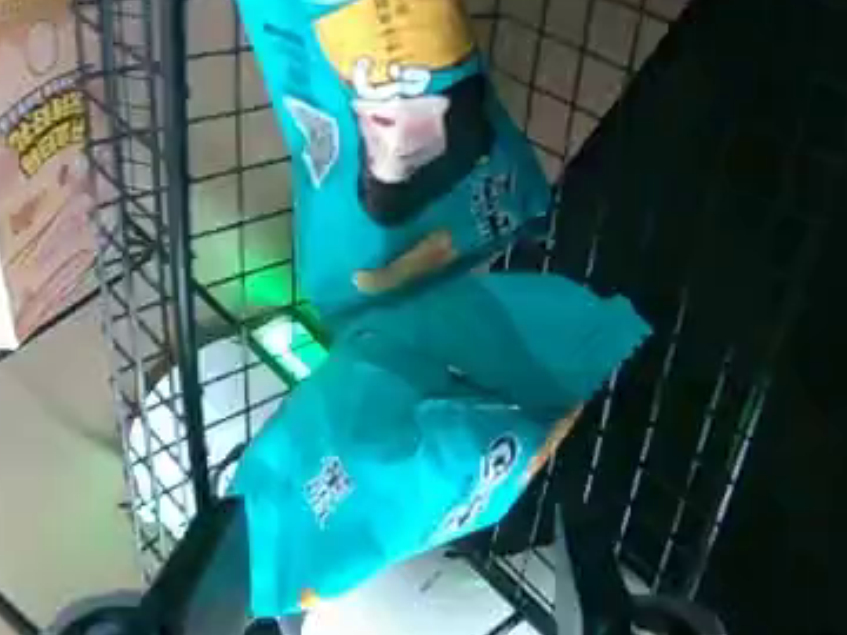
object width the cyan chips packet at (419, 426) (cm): 4.6
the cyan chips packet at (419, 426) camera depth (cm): 16.2
